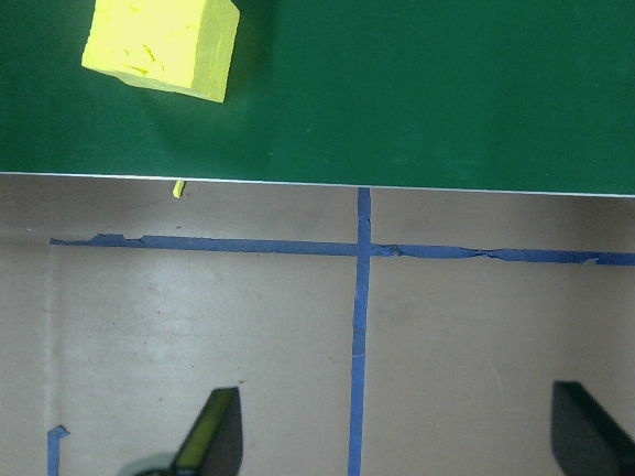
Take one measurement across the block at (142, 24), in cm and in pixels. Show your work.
True size ≈ 7.8 cm
Edge pixels: (92, 15), (234, 42)
Size in pixels = √((234 − 92)² + (42 − 15)²) = 145 px
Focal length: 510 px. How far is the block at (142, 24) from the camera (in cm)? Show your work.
Depth = focal length × true size ÷ size in pixels = 510 × 7.8 ÷ 145 = 27.4 cm
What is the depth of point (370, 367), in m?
0.410
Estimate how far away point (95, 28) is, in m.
0.271
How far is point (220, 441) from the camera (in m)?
0.125
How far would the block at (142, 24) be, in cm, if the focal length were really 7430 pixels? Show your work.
Depth = focal length × true size ÷ size in pixels = 7430 × 7.8 ÷ 145 = 399.7 cm
